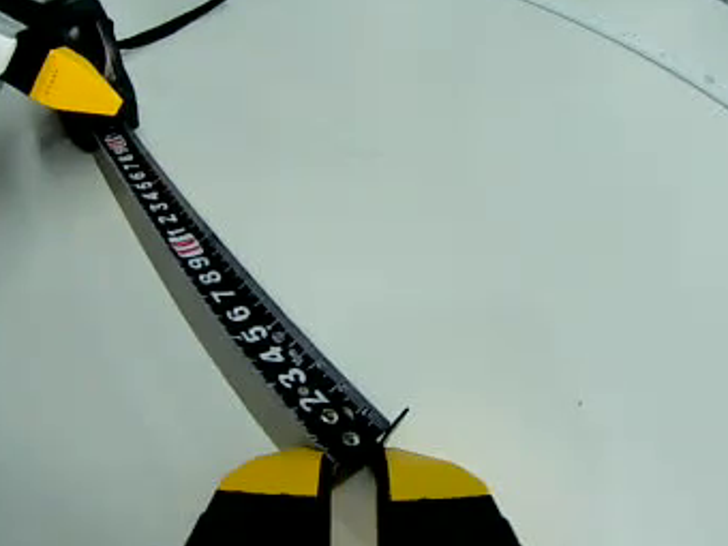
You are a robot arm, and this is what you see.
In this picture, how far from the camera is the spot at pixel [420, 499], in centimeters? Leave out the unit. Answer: 8.4
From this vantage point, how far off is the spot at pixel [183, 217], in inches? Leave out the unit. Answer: 7.1
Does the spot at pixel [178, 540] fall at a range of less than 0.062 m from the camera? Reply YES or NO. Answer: NO
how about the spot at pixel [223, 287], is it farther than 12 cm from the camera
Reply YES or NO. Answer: YES
